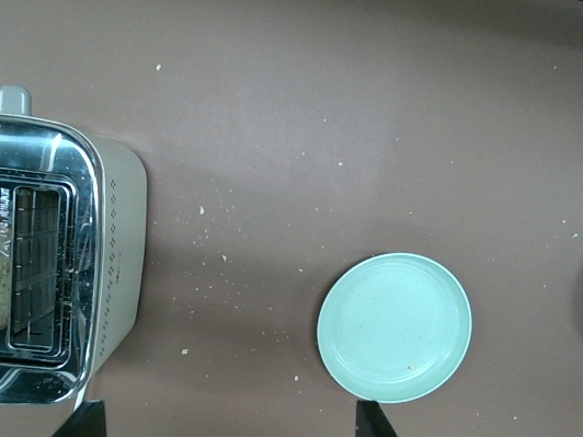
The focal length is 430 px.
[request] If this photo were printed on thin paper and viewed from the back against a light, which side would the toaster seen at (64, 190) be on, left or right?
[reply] Right
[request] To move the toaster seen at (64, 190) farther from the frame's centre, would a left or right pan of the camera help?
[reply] Right
